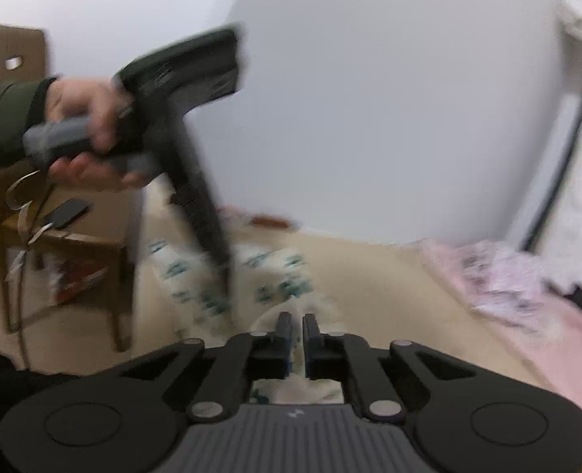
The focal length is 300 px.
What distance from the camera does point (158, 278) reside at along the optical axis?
244 millimetres

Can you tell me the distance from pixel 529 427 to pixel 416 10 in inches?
19.71

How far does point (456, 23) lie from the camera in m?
0.361

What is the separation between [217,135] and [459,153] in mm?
440

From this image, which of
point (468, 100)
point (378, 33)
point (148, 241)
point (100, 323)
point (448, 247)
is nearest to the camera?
point (148, 241)

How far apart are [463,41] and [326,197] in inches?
14.75

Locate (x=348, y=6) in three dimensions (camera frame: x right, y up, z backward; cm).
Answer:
(7.2, 30.4, -31.5)

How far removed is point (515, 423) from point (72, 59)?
91.5cm

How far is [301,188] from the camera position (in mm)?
432

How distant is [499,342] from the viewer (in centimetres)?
35.7

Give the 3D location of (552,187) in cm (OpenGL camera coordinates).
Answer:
(71.2, 14.5, -60.3)

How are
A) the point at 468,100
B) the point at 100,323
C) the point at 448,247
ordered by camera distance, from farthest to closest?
the point at 100,323, the point at 448,247, the point at 468,100

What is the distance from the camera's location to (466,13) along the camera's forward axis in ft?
1.158

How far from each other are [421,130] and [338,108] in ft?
0.530

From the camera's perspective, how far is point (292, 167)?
41.1 cm

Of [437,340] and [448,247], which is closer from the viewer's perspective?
[437,340]

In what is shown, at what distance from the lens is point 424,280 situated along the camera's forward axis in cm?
46.3

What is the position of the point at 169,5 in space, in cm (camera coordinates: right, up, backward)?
(-30.0, 56.5, -54.6)

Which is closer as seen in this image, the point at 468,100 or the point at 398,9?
the point at 398,9

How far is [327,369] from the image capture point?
0.289 feet

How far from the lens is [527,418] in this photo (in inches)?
1.60

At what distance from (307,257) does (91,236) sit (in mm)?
518

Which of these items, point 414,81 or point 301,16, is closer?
point 301,16
